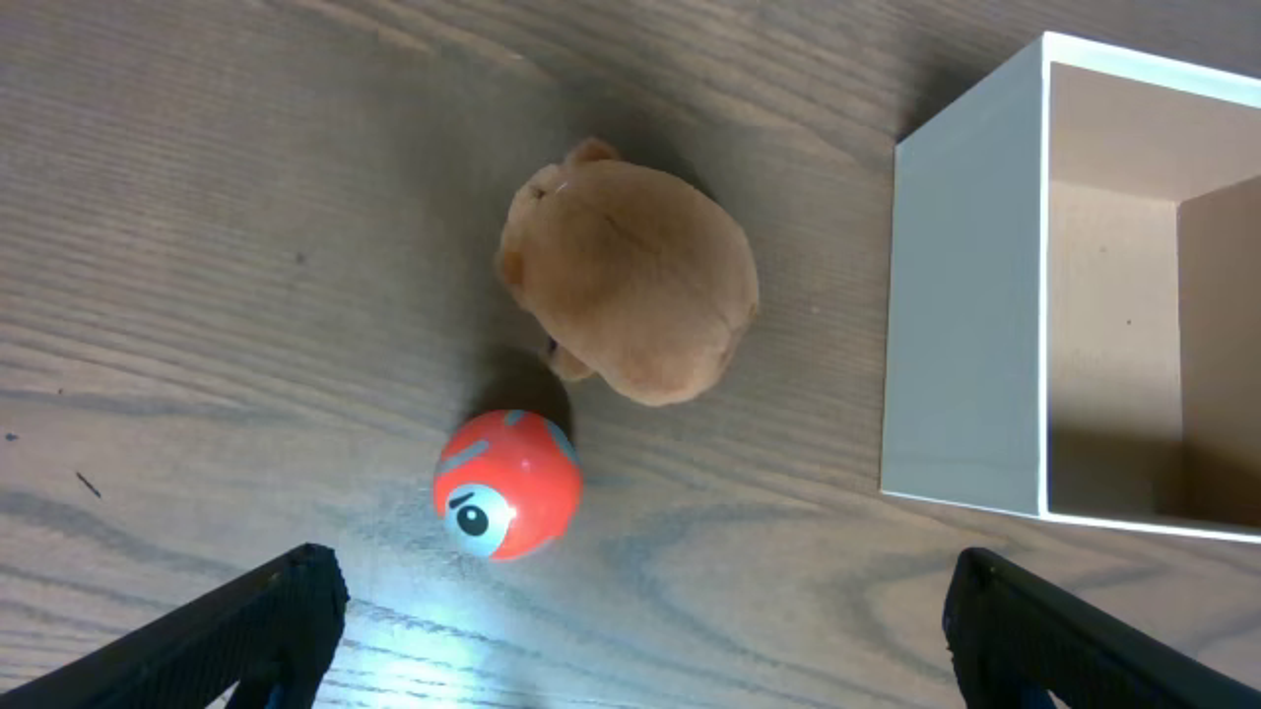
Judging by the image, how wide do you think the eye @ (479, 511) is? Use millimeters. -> 25 mm
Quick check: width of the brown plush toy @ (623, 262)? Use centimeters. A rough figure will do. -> 10 cm
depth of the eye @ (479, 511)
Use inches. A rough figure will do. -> 9 in
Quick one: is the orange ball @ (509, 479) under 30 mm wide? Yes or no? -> no
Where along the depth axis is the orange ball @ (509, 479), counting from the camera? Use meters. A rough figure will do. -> 0.23 m
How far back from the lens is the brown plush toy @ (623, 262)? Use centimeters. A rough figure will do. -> 23 cm
